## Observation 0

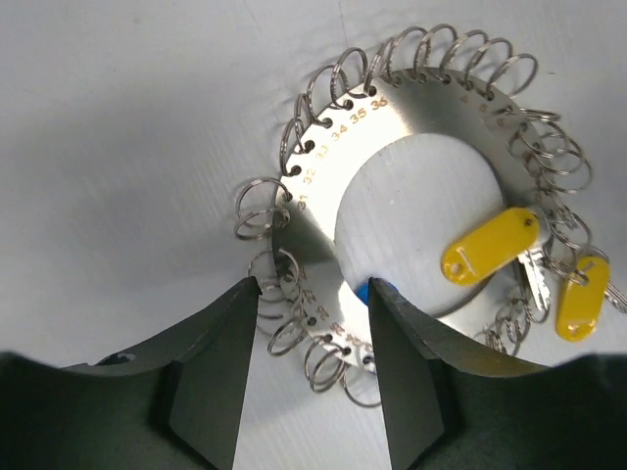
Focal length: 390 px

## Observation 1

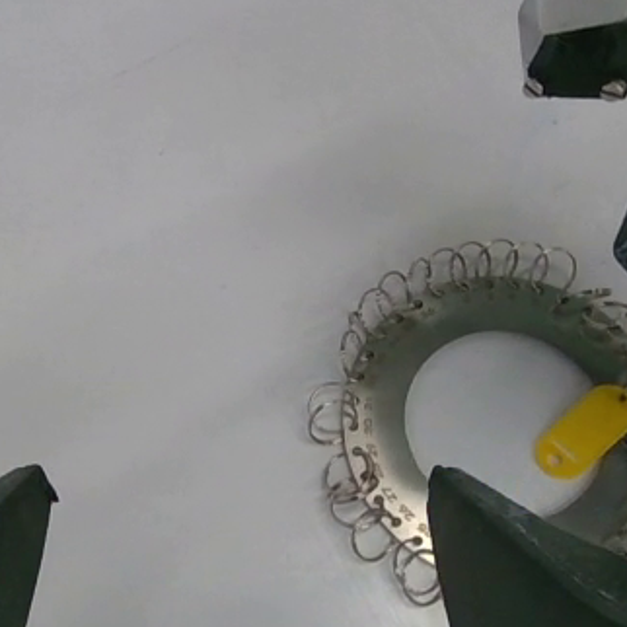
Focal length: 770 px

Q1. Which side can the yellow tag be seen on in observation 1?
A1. right

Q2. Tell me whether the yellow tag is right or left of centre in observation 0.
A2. right

